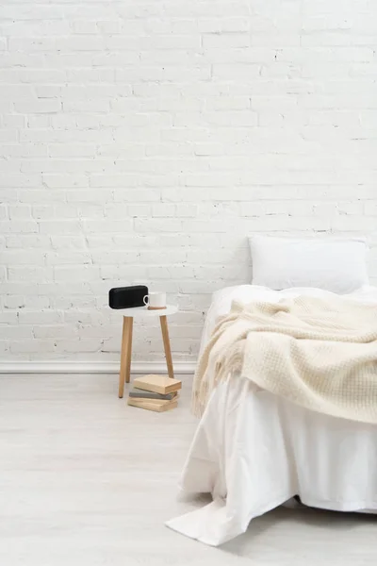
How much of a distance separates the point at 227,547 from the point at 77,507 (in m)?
0.54

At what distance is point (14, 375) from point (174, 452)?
5.57 feet

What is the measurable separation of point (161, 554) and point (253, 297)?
1558 millimetres

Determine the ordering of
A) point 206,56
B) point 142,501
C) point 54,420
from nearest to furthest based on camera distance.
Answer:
point 142,501 → point 54,420 → point 206,56

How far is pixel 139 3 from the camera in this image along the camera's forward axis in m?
3.77

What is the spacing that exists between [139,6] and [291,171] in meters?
1.38

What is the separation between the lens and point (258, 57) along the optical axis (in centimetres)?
379

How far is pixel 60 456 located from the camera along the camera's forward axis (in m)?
2.50

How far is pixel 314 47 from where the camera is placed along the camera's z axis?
12.4ft

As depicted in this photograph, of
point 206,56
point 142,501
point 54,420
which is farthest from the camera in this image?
point 206,56

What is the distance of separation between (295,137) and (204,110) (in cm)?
59

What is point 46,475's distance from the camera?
2.29m

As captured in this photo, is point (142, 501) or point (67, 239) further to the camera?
point (67, 239)

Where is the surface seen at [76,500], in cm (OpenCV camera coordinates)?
(-38, 74, 208)

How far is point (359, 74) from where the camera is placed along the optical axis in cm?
379

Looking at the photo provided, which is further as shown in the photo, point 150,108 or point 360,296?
point 150,108

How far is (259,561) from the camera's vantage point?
1.69m

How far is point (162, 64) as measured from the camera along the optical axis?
380 centimetres

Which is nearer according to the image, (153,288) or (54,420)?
(54,420)

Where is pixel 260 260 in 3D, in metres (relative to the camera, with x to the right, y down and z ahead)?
(0.43, -0.13, 3.66)

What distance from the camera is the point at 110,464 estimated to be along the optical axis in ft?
7.88

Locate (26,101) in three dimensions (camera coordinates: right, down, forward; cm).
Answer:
(-101, -114, 385)

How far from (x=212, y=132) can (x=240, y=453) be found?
2487 mm
